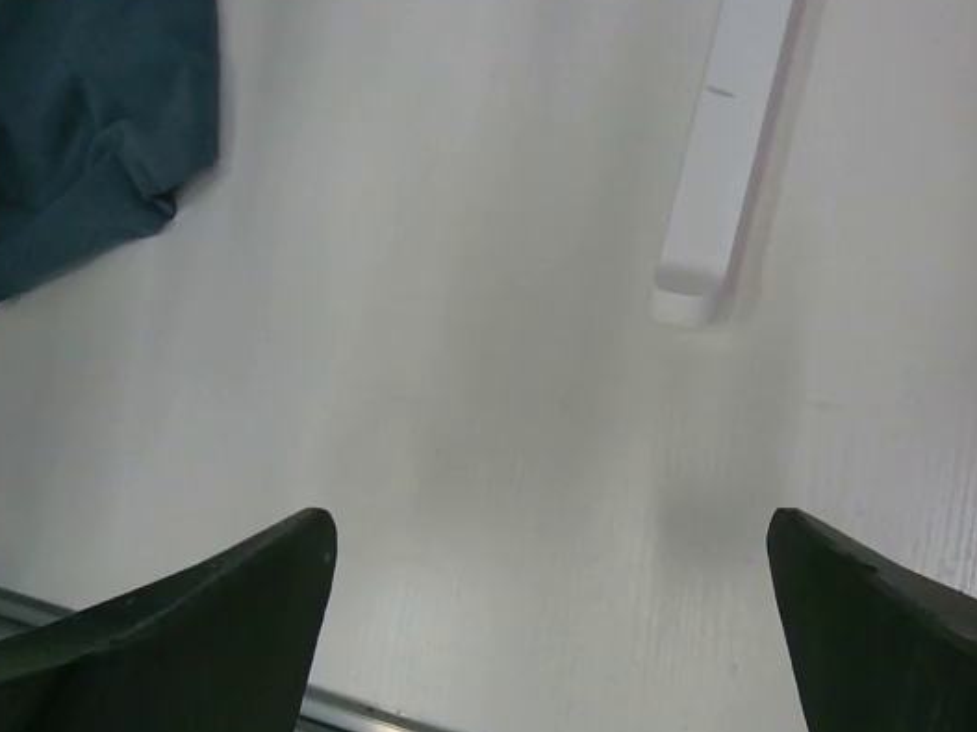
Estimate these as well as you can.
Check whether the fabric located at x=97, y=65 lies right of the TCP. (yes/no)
No.

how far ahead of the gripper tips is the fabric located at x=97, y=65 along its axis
33.5 centimetres.

